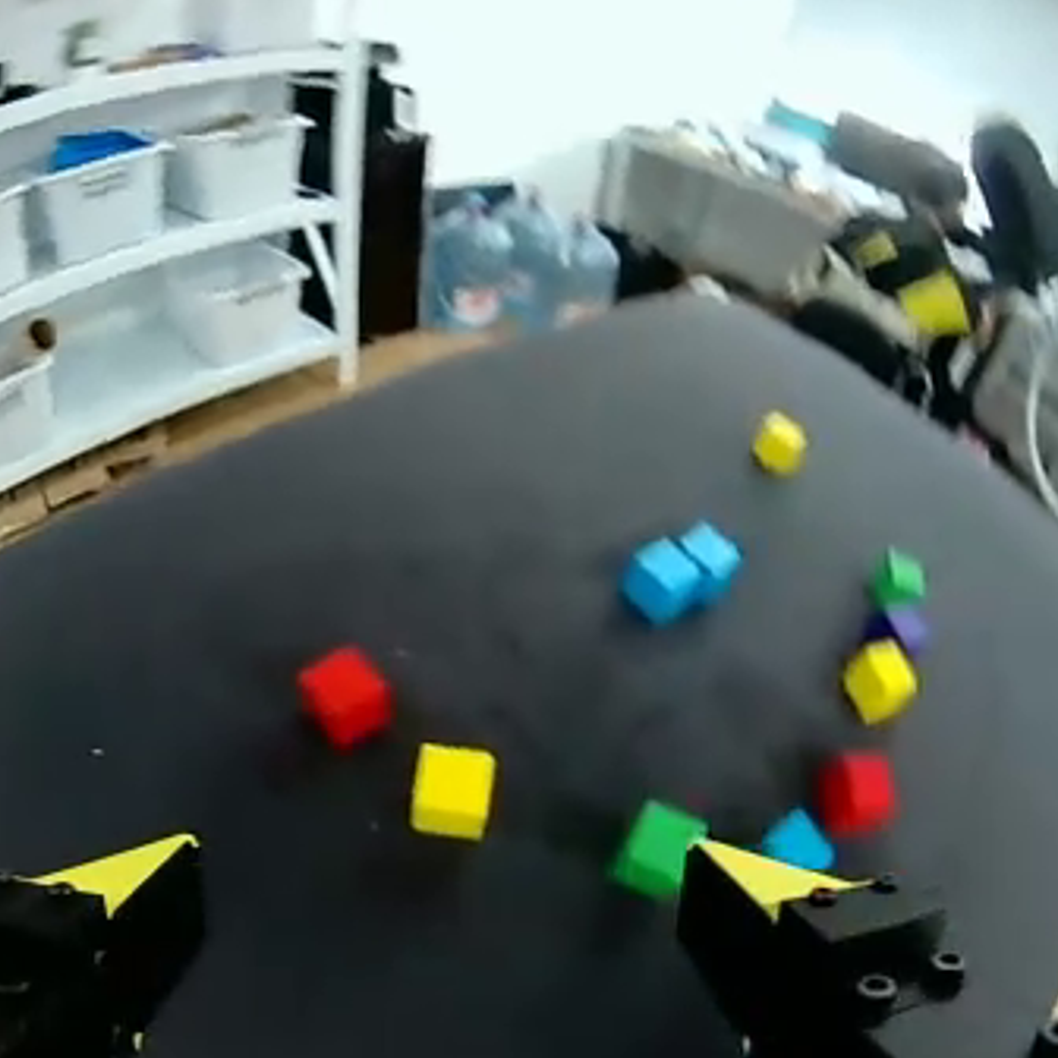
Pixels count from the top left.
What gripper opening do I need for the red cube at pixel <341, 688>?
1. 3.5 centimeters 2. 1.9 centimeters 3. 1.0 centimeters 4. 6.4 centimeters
1.
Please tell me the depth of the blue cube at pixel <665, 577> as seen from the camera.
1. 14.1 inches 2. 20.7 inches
1.
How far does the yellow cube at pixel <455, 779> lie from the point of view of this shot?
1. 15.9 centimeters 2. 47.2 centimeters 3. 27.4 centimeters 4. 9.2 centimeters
3.
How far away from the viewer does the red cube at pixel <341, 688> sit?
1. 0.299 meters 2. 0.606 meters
1.
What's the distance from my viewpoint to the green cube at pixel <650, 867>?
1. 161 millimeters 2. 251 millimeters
2.
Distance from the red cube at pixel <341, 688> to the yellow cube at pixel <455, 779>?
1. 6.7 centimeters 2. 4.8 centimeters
1.
